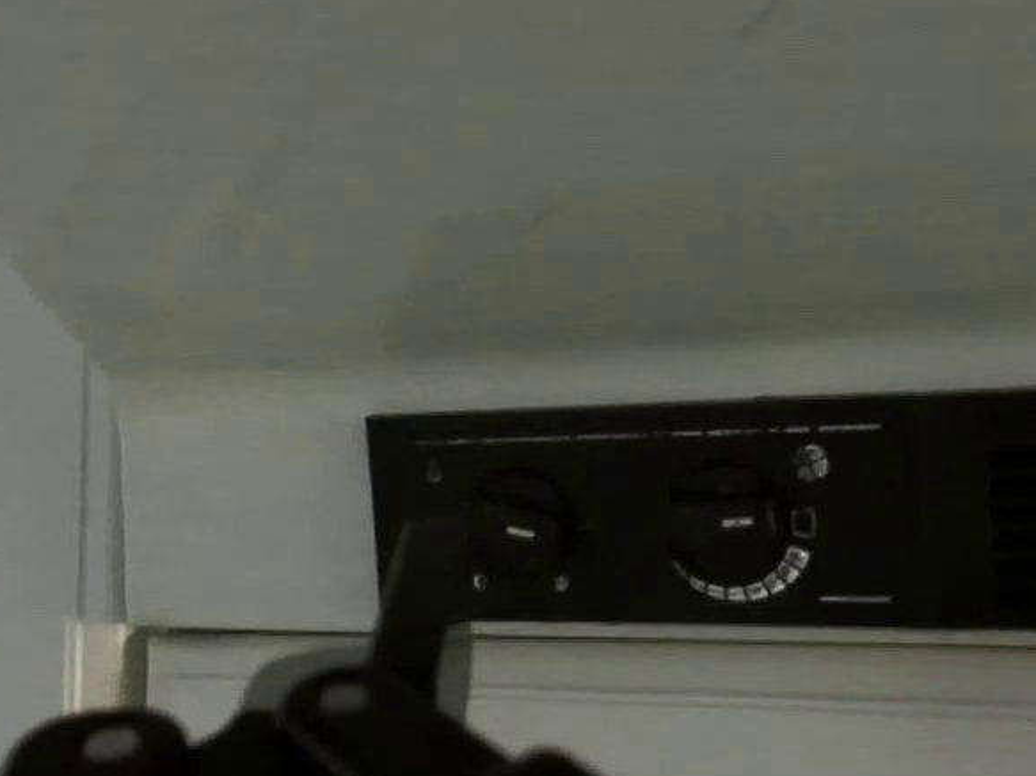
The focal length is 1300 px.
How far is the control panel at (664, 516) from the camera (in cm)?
30.8
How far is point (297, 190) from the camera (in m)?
0.24
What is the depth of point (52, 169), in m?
0.24
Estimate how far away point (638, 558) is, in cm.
29.8
